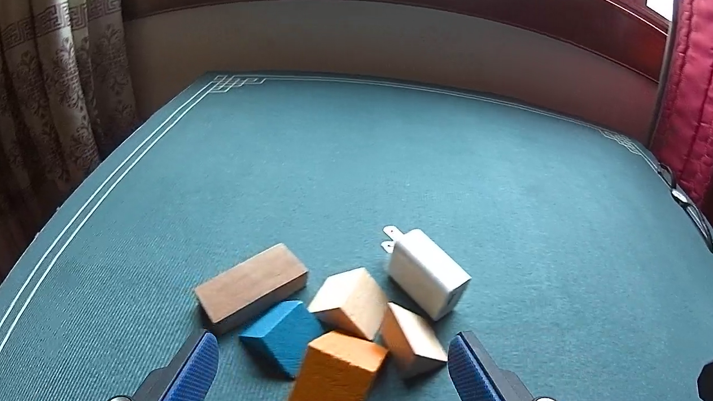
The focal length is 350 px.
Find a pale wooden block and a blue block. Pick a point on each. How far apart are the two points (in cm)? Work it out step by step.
Pale wooden block: pixel (350, 301), depth ≈ 17.2 cm
Blue block: pixel (281, 334), depth ≈ 15.7 cm
Offset in the image plane ≈ 3.6 cm
Depth offset = 17.2 - 15.7 = 1.5 cm
Straight-line distance = √(offset in the image plane² + depth offset²) = √(3.6² + 1.5²) = 3.9 cm
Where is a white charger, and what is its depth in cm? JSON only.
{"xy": [432, 278], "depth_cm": 17.1}
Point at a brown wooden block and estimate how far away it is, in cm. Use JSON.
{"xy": [240, 293], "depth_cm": 17.7}
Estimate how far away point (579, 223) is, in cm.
25.3
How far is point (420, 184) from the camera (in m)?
0.280
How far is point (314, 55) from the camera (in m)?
0.519
